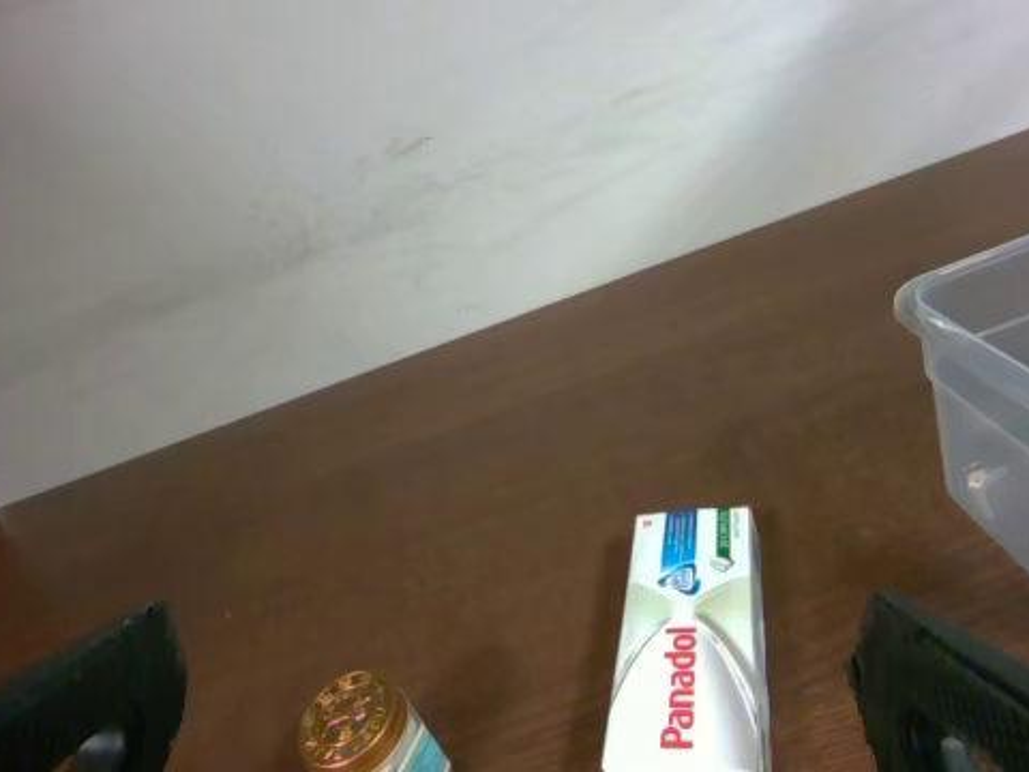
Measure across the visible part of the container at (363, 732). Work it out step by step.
Actual size ≈ 4.3 cm
Edges: (303, 721), (421, 721)
Apparent size = 421 - 303 = 118 px
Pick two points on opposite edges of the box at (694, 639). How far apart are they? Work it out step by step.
Actual size ≈ 5.1 cm
Edges: (620, 639), (762, 639)
Apparent size = 762 - 620 = 142 px
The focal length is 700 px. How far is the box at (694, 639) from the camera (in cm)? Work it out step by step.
Distance = focal length × actual size / apparent size = 700 × 5.1 / 142 = 25.1 cm
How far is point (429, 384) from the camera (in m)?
0.573
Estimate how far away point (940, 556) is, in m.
0.279
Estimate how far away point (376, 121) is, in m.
0.550
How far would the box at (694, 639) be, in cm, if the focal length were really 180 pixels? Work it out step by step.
Distance = focal length × actual size / apparent size = 180 × 5.1 / 142 = 6.5 cm
